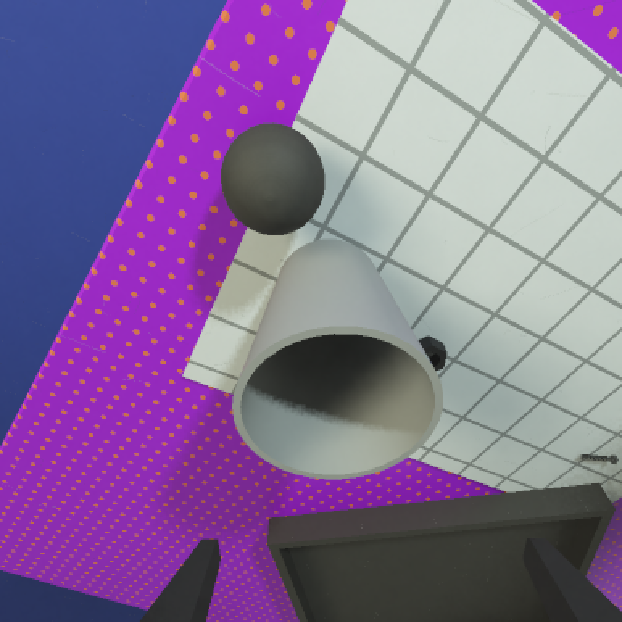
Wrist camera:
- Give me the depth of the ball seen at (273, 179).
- 17.4 centimeters.
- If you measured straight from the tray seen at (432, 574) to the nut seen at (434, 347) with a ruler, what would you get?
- 28.2 centimeters.
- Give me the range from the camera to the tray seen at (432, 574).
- 40.2 centimeters.
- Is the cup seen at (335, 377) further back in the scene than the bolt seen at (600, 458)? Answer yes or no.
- No.
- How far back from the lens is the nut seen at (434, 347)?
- 25.3 centimeters.
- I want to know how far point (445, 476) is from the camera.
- 33.2 centimeters.
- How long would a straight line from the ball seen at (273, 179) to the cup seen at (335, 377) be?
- 9.9 centimeters.
